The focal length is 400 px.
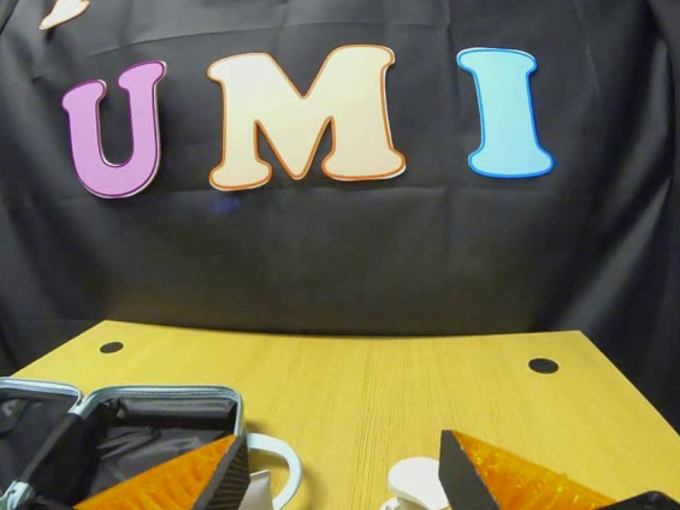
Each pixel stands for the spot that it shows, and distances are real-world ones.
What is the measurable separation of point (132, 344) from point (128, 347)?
1.3 cm

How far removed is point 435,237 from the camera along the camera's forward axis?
69.5 centimetres

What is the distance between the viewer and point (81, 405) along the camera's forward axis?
395mm

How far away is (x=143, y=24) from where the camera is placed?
66.8 centimetres

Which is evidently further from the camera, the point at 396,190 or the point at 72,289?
the point at 72,289

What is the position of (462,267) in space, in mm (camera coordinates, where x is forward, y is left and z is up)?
(699, -231, -25)

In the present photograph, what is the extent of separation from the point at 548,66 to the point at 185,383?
0.979m

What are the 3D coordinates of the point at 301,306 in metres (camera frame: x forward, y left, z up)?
(0.758, 0.077, -0.115)

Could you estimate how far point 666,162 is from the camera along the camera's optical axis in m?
0.601

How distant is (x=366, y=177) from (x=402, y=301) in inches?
10.81

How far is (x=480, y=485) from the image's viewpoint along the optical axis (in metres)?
0.097

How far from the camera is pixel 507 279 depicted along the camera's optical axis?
0.693 m

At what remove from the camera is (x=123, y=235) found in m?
0.748

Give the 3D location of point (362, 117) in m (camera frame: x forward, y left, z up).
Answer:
(0.683, -0.042, 0.294)

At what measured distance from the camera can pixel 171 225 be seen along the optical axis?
737 millimetres

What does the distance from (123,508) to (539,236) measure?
0.753 m

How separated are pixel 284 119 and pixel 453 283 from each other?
1.572ft

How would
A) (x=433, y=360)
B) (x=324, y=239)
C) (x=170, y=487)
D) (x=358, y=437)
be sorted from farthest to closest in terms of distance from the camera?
(x=324, y=239), (x=433, y=360), (x=358, y=437), (x=170, y=487)

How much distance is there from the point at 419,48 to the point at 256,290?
65.0 cm

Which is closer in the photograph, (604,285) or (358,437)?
(358,437)

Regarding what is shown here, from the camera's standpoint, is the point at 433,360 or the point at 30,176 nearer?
the point at 433,360

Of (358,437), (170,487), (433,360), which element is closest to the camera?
(170,487)

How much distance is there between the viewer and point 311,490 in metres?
0.358
